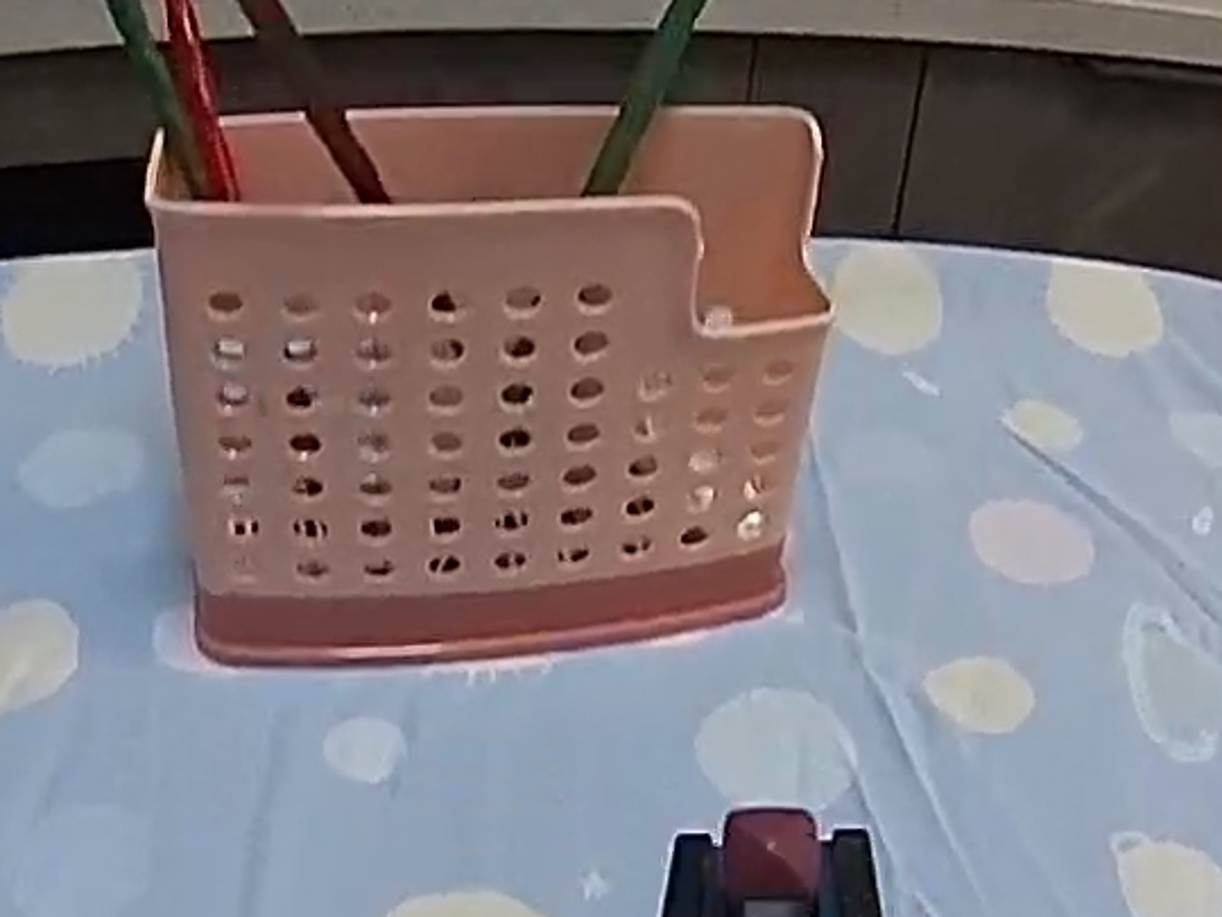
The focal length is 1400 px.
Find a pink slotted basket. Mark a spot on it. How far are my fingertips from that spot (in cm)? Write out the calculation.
Where the fingertips would meet: at (767, 872), depth ≈ 13.1 cm
Pink slotted basket: at (485, 415), depth ≈ 36.1 cm
Forward = object depth − fingertip depth = 36.1 − 13.1 = 23.0 cm
Right of the fingertips ≈ -7.4 cm
Down from the fingertips ≈ -5.9 cm
Straight-line distance = √(forward² + right² + down²) = √(23.0² + (-7.4)² + (-5.9)²) = 24.9 cm
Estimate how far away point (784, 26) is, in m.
0.852
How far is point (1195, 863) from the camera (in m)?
0.377
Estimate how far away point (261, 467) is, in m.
0.355
